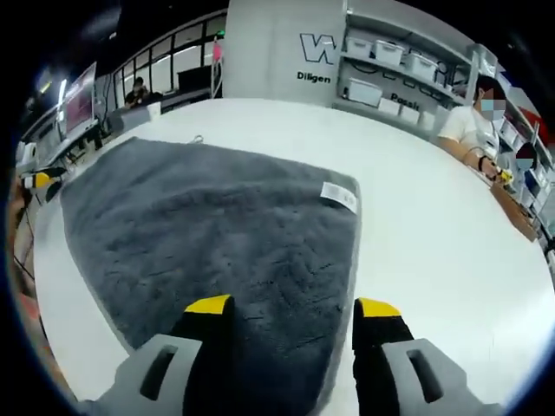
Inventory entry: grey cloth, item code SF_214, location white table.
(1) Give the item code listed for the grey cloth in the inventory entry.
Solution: The item code listed for the grey cloth is SF_214.
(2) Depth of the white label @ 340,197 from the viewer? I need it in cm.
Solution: 22.9
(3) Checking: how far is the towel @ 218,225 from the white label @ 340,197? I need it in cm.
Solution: 15.3
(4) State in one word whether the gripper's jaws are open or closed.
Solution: Open
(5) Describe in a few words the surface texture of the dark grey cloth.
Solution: Soft and fuzzy, with creases
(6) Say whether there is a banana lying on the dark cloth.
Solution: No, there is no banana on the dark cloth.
